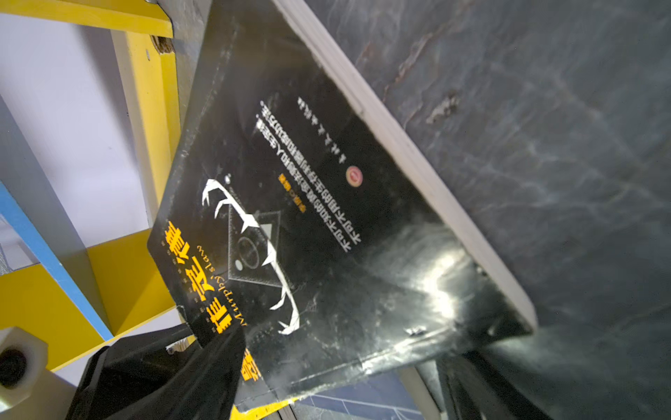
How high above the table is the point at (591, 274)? It's 0 cm up.
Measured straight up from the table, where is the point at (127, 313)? It's 8 cm up.
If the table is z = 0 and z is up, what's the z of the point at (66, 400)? It's 12 cm up.
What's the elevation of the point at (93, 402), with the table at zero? Its height is 11 cm.
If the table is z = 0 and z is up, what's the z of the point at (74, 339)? Its height is 15 cm.
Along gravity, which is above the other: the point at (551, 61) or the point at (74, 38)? It's the point at (74, 38).
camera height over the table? The camera is at 8 cm.
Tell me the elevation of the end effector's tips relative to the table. The drop is 3 cm.
